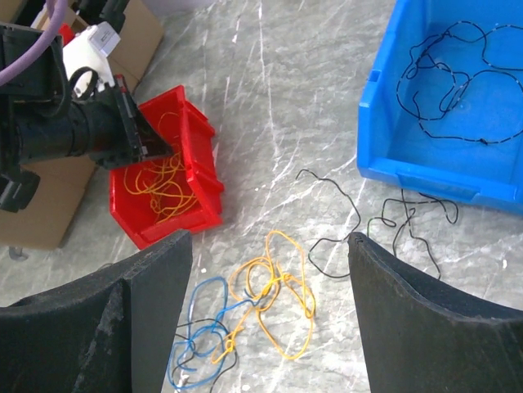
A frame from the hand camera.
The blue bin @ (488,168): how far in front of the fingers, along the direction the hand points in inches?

6.7 inches

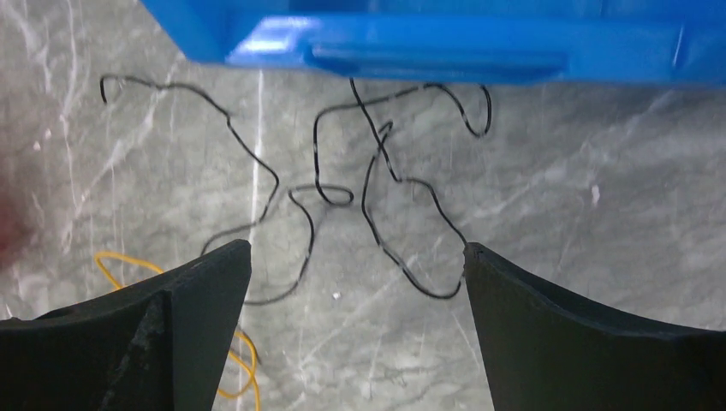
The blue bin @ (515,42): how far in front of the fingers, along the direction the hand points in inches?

0.7 inches

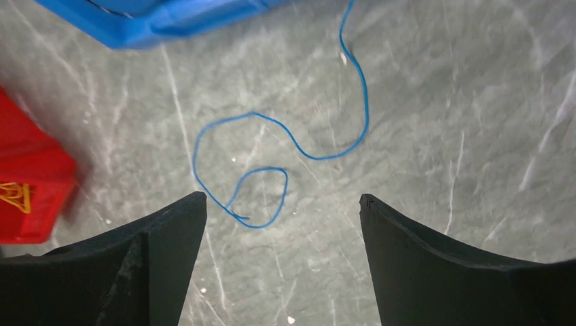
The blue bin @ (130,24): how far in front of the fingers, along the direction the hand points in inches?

4.6 inches

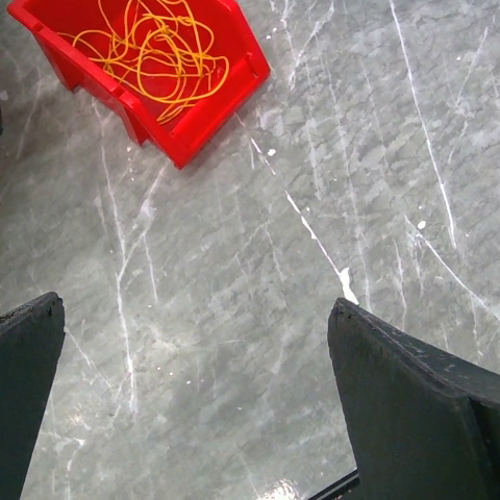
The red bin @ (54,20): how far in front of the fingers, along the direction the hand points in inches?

12.4 inches

